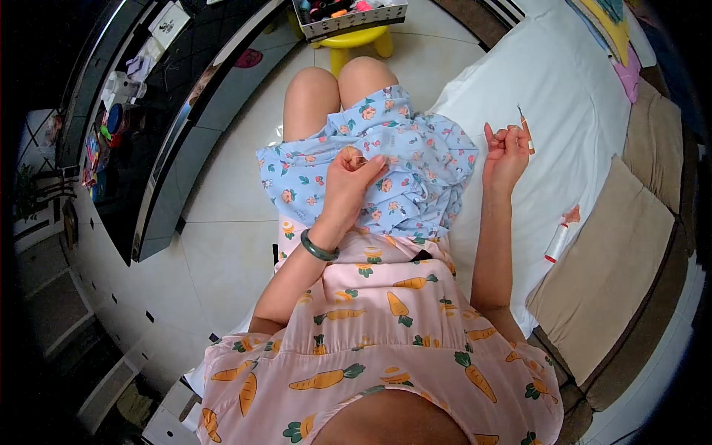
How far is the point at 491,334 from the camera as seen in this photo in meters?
0.250

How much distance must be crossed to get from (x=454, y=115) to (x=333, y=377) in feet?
1.652

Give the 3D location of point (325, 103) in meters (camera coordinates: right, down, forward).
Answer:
(-0.063, -0.185, 0.348)

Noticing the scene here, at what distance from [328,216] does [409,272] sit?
0.161 meters

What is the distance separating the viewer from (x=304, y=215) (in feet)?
1.253

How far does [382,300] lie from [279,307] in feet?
0.536

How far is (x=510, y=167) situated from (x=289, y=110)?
385mm

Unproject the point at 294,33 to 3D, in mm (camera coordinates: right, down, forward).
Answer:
(-288, -756, 702)

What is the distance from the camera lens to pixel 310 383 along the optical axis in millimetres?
179

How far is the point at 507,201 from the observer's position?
0.317m

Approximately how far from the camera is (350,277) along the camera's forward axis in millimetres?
354

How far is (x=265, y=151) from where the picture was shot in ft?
1.188

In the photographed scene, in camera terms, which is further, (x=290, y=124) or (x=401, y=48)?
(x=401, y=48)

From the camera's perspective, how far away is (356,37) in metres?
0.527

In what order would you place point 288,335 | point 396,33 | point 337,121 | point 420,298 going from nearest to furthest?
point 288,335 → point 420,298 → point 337,121 → point 396,33

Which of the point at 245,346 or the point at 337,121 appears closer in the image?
the point at 245,346

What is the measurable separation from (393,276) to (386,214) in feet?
0.339

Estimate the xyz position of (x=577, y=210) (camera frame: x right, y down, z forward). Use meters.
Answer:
(0.664, -0.011, 0.471)

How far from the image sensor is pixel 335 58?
0.610 m

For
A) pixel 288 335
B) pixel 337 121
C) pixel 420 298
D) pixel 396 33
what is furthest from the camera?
pixel 396 33

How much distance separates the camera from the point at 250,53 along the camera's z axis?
728 millimetres

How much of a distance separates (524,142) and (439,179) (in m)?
0.170
